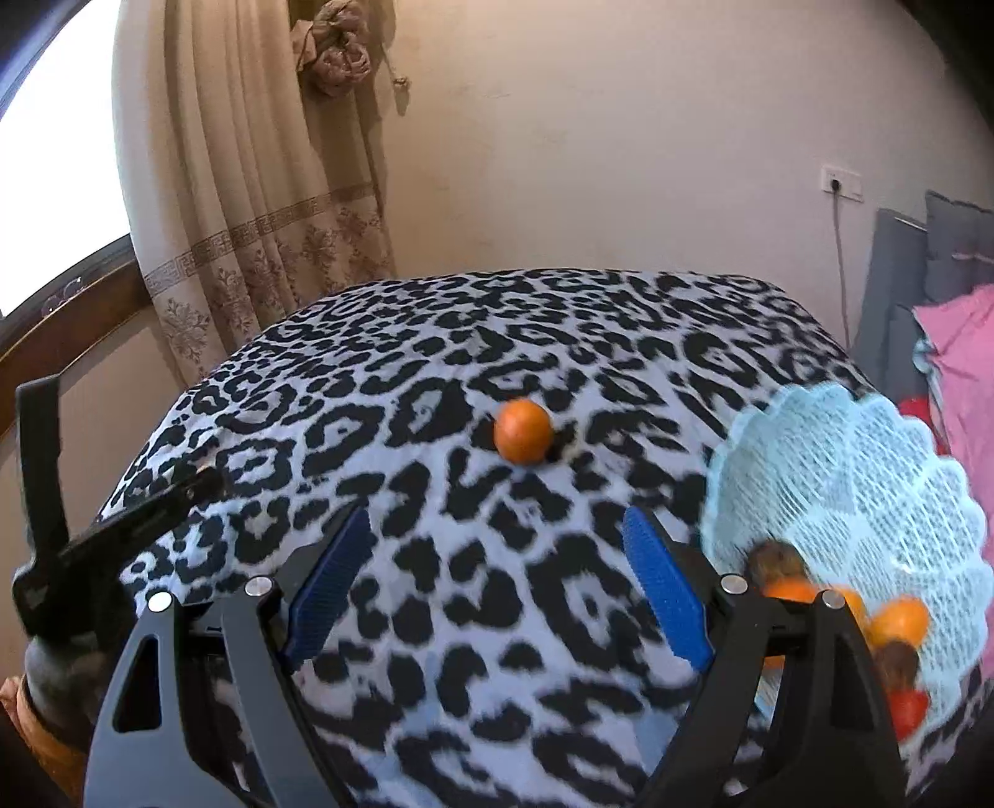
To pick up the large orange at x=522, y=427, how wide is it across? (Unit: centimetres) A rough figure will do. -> 4 cm
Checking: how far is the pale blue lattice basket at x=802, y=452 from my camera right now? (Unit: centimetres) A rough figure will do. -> 18 cm
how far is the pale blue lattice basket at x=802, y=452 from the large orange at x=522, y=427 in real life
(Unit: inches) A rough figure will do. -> 7 in
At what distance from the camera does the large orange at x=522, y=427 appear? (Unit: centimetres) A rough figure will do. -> 23 cm
